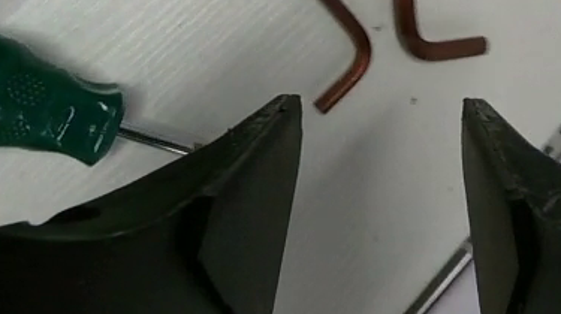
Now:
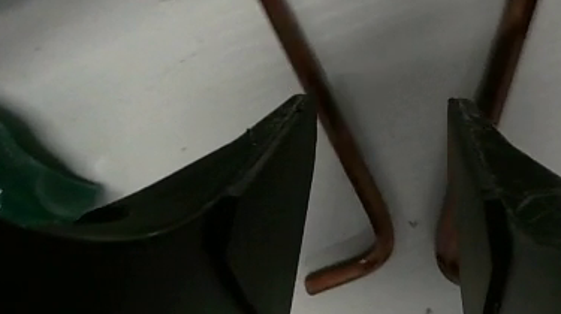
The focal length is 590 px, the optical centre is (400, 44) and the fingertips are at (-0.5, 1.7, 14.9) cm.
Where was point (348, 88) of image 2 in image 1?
out of view
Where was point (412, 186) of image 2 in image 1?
out of view
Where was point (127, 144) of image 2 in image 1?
[128, 37]
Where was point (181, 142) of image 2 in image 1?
[177, 20]
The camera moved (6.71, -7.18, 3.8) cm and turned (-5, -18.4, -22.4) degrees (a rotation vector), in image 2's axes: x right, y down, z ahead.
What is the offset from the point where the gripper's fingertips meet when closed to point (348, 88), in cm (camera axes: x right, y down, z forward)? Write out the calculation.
In image 1: out of view, so can't triangulate
Estimated depth ≈ 17.3 cm
Right of the camera = (x - centre x) * depth / focal length = (348 - 400) * 17.3 / 590 = -1.5 cm
Down from the camera = (y - centre y) * depth / focal length = (88 - 44) * 17.3 / 590 = 1.3 cm
From the fingertips = (right, down, depth) - fingertips = (-1.5, 1.3, 17.3) - (-0.5, 1.7, 14.9) = (-1.0, -0.4, 2.4) cm
Would closing now pinch that exact spot? no
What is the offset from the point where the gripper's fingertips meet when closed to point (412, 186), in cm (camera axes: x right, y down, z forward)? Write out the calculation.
In image 1: out of view, so can't triangulate
Estimated depth ≈ 18.3 cm
Right of the camera = (x - centre x) * depth / focal length = (412 - 400) * 18.3 / 590 = 0.4 cm
Down from the camera = (y - centre y) * depth / focal length = (186 - 44) * 18.3 / 590 = 4.4 cm
From the fingertips = (right, down, depth) - fingertips = (0.4, 4.4, 18.3) - (-0.5, 1.7, 14.9) = (0.9, 2.7, 3.4) cm
Would closing now pinch that exact spot? no
